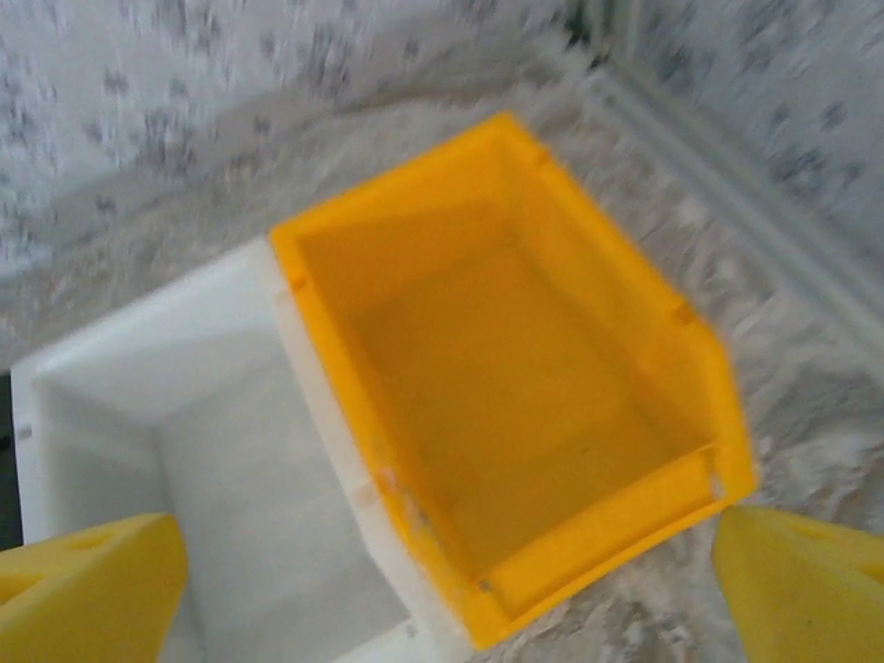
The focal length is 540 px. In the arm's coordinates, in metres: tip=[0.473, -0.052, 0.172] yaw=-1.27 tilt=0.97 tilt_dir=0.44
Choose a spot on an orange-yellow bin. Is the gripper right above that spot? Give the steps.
Orange-yellow bin: pixel (539, 399)
Spot straight below the gripper: (511, 584)
Error right in the picture ≈ 0.015 m
Error up in the picture ≈ 0.083 m
Picture right, in the arm's axes = (cos(yaw), sin(yaw)) = (cos(-1.27), sin(-1.27)) = (0.296, -0.955)
Picture up, in the arm's axes = (-sin(yaw), cos(yaw)) = (0.955, 0.296)
Move = error right × picture right + error up × picture up = 0.015 × (0.296, -0.955) + 0.083 × (0.955, 0.296) = (0.084, 0.010) m
Goal = tip + move = (0.473, -0.052) + (0.084, 0.010) = (0.557, -0.042) m
Distance to move = √(0.084² + 0.010²) = 0.085 m
Lined up (within 0.02 m)? 0.085 ≥ 0.02, so no
